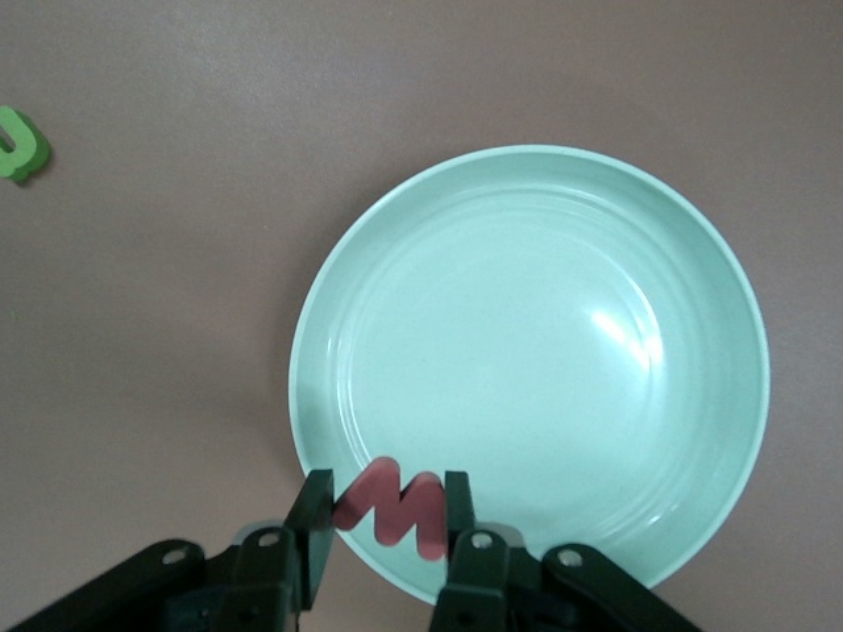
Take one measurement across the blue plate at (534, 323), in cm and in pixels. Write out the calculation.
Real size ≈ 19.3 cm
Edge pixels: (320, 272), (764, 419)
Apparent size = sqrt((764 - 320)^2 + (419 - 272)^2) = 468 px
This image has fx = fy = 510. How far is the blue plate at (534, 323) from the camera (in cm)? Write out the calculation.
Depth = focal length * real size / apparent size = 510 * 19.3 / 468 = 21.0 cm
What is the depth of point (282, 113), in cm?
22.3
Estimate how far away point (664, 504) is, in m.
0.226
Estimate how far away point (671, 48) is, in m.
0.225
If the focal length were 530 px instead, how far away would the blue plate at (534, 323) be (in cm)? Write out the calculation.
Depth = focal length * real size / apparent size = 530 * 19.3 / 468 = 21.9 cm
